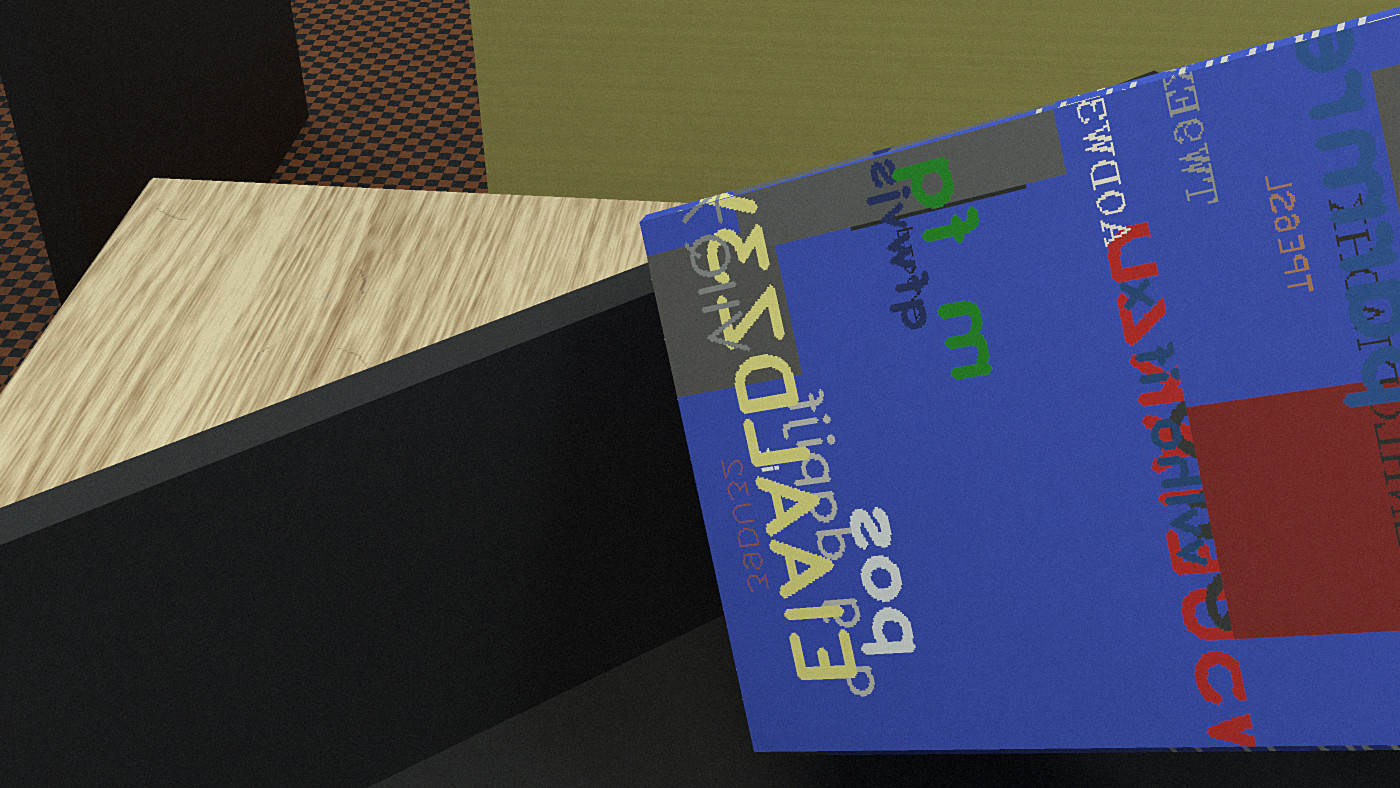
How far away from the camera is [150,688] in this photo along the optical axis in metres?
0.272

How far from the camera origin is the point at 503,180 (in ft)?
2.863

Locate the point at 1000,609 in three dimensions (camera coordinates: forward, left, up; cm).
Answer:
(23.5, -3.7, -2.6)

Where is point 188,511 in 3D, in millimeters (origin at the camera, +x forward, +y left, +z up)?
(260, 69, -16)

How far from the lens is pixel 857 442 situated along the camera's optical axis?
0.245 m

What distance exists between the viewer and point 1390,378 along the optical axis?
0.198 m

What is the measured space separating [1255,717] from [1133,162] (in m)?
0.063

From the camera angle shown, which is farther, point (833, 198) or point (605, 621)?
point (605, 621)

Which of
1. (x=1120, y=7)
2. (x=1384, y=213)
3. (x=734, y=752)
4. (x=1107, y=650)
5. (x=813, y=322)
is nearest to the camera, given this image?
(x=1384, y=213)

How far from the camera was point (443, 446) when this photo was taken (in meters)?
0.281

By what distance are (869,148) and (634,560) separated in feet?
1.790

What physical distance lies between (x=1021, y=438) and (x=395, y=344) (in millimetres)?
210

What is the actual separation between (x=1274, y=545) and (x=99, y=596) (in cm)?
15.1

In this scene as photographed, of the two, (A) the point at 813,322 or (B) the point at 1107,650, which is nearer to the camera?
(B) the point at 1107,650

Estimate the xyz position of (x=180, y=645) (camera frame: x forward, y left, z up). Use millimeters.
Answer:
(271, 73, -35)

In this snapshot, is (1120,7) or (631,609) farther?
(1120,7)

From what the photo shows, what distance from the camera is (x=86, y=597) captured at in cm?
25.8

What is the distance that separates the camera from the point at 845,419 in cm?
24.6

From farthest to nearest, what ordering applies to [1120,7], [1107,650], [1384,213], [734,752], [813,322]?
[1120,7]
[734,752]
[813,322]
[1107,650]
[1384,213]

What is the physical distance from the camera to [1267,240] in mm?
205

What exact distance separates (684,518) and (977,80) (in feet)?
1.742

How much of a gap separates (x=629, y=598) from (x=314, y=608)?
0.195 feet

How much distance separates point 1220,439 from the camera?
0.212 meters
